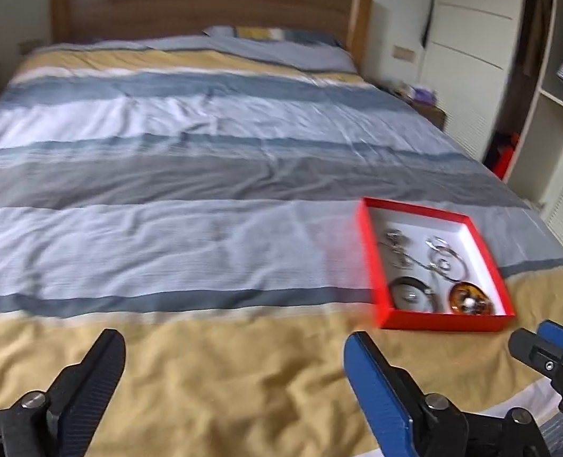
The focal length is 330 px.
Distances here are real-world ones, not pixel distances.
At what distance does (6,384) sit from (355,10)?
213.9cm

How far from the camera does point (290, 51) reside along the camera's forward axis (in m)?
1.485

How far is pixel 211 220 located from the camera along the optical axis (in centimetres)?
44.7

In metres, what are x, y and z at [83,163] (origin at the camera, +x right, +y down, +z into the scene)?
(-0.368, -0.130, 0.526)

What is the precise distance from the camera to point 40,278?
0.309 m

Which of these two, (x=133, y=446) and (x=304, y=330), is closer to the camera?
(x=133, y=446)

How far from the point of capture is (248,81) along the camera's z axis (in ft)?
3.702

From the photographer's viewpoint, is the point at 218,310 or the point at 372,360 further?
the point at 218,310

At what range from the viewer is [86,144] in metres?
0.587

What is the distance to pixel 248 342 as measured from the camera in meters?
0.304

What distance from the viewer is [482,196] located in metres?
0.672

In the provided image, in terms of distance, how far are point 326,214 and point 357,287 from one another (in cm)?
14.9

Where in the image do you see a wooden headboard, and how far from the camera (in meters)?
(206, 7), 1.460 meters

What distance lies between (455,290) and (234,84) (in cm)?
97.7

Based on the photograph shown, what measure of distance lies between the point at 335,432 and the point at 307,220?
0.305m

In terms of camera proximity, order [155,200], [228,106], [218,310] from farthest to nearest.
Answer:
[228,106] > [155,200] > [218,310]

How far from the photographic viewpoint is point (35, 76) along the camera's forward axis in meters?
0.975

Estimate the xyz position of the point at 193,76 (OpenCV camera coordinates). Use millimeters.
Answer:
(-314, -580, 1111)
